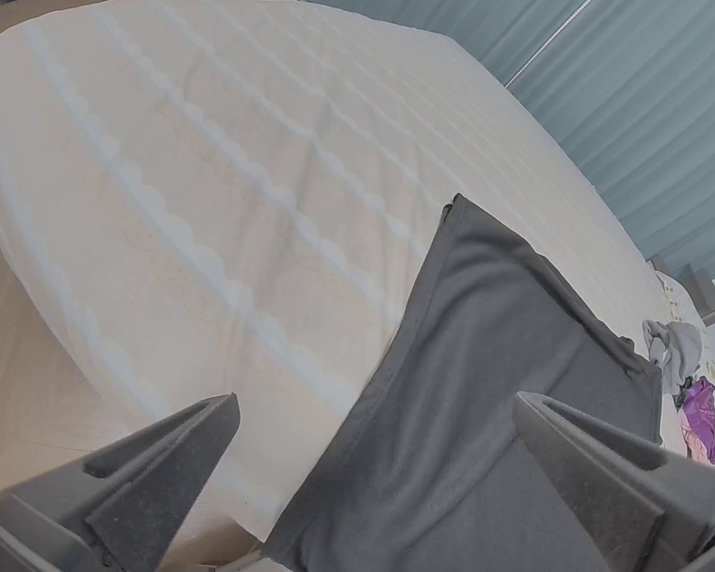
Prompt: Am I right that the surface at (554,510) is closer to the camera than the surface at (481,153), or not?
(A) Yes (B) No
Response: A

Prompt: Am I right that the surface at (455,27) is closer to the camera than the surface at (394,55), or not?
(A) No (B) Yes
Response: A

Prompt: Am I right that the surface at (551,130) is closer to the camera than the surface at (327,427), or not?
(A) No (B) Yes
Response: A

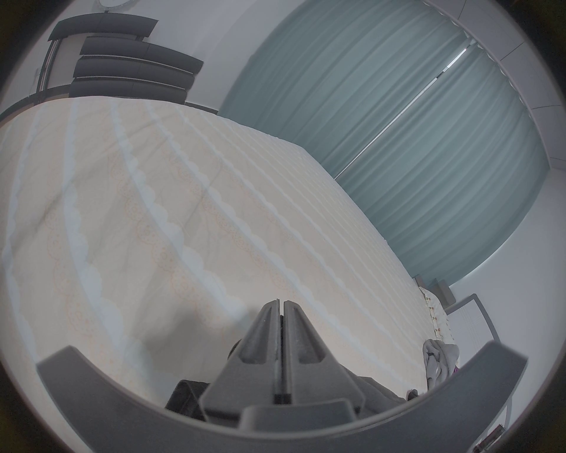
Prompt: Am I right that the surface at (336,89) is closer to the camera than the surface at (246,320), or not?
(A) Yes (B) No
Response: B

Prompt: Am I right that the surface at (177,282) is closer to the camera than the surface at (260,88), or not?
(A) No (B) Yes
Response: B

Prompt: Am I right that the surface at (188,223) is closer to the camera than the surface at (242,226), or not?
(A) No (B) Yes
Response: B

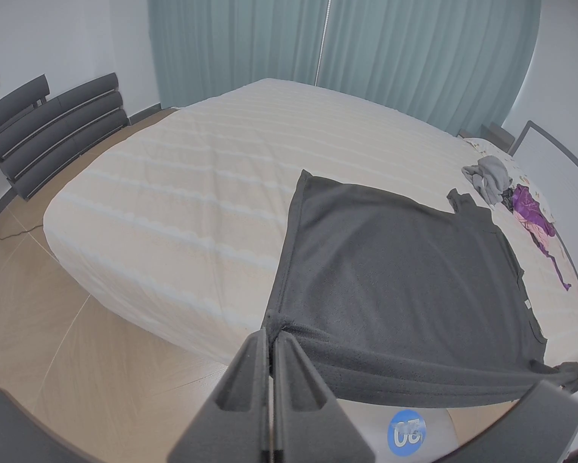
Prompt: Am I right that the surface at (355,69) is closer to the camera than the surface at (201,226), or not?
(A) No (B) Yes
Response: A

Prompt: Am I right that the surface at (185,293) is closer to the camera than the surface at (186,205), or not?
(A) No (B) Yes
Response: B

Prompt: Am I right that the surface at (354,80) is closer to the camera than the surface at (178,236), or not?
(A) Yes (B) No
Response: B

